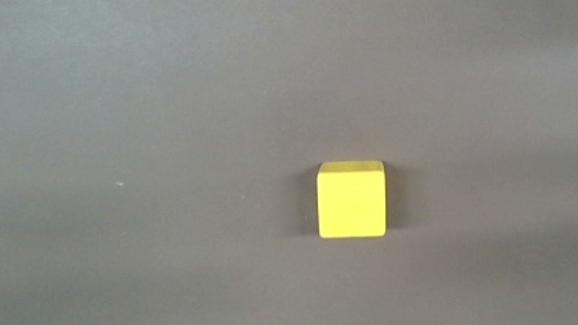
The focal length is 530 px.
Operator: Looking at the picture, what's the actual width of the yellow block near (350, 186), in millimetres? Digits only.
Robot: 48
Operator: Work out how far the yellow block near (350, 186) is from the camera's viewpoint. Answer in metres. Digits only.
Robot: 0.390
